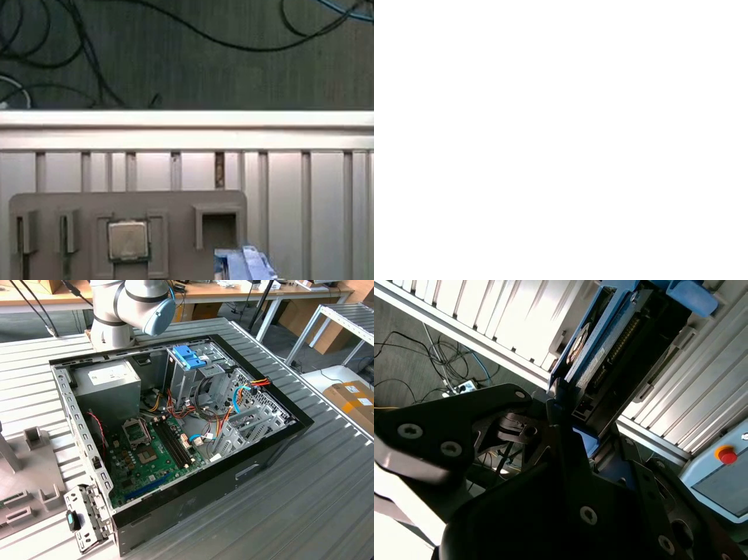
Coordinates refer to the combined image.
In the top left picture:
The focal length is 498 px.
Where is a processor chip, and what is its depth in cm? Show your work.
Pixel: (126, 243)
Edge pixels: (108, 240), (148, 240)
Size in the image = 148 - 108 = 40 px
Physical size: about 3.4 cm
Distance from the camera = focal length * physical size / size in the image = 498 * 3.4 / 40 = 42.3 cm
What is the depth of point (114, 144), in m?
0.45
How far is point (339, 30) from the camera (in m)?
1.34
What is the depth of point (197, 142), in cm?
45.2
